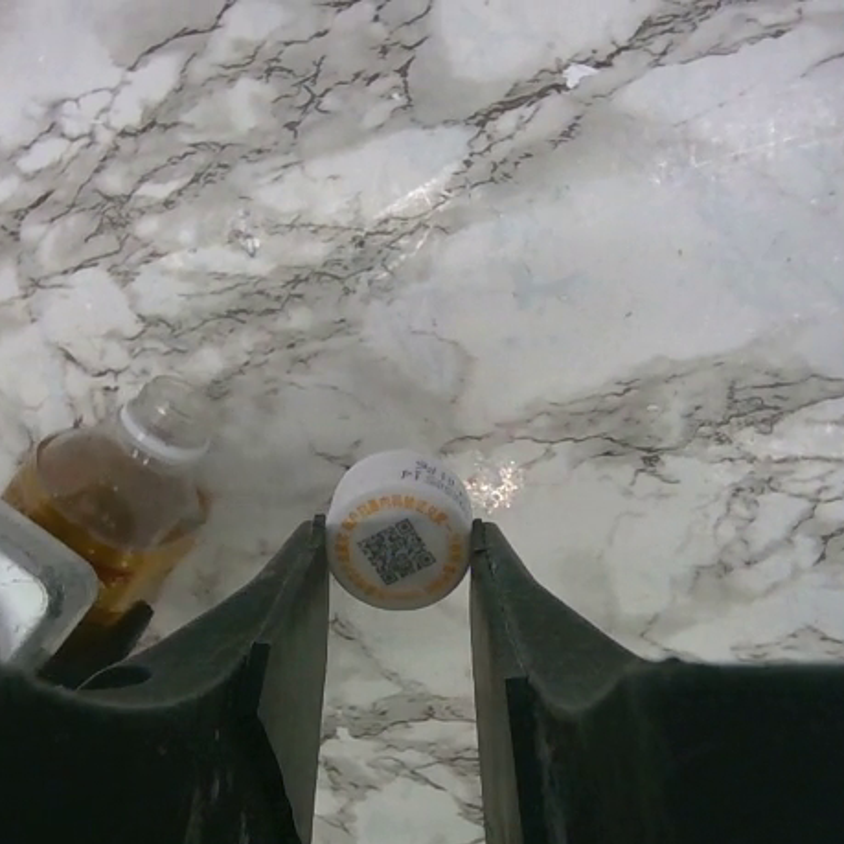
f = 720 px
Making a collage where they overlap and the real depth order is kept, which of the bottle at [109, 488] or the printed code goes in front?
the printed code

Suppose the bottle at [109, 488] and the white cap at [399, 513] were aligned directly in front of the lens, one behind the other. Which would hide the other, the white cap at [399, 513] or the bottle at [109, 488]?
the white cap

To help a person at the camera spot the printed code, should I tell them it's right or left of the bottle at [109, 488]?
right

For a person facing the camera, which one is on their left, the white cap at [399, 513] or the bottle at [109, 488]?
the white cap

